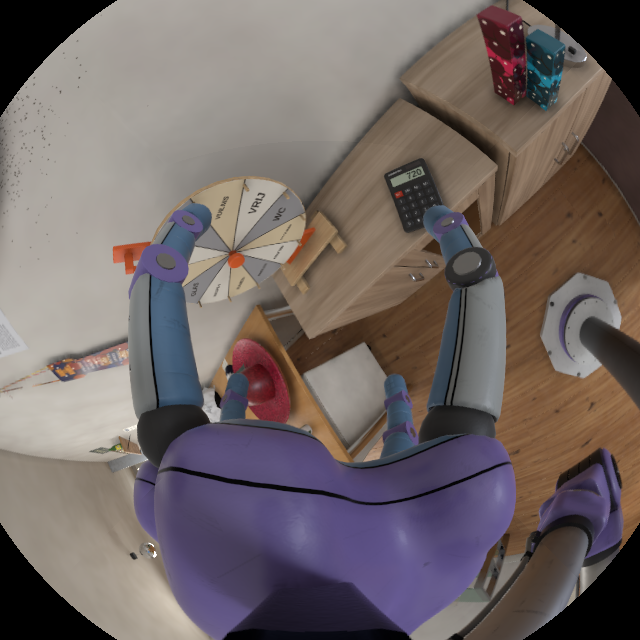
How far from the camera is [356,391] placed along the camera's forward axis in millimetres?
1146

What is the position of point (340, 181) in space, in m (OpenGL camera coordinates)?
(0.052, 0.354, -0.508)

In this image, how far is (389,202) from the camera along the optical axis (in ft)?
1.46

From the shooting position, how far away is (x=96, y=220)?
0.835 ft

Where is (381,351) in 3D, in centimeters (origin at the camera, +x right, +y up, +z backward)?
(40.3, -20.6, -145.1)

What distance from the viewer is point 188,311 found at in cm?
72.1

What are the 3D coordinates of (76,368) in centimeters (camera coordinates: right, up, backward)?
(-87.9, -17.5, -47.0)

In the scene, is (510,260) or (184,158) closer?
(184,158)

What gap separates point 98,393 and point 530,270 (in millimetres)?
2234

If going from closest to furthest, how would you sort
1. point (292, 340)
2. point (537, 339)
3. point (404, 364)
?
point (537, 339)
point (404, 364)
point (292, 340)

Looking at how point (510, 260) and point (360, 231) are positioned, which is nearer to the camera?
point (360, 231)

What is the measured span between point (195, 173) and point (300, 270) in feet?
1.24

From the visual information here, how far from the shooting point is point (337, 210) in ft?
1.75

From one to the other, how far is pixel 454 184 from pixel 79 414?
6.228 feet

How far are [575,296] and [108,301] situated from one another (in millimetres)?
1794

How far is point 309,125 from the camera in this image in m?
0.36

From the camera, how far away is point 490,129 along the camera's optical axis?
0.22 meters

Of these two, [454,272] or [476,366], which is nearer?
[476,366]

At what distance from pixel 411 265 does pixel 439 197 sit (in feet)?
0.81

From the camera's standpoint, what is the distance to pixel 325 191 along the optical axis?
1.785ft

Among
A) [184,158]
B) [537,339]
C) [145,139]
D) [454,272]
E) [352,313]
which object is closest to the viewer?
[454,272]

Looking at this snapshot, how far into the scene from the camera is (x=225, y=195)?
305 millimetres

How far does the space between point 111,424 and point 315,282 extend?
1.96 m
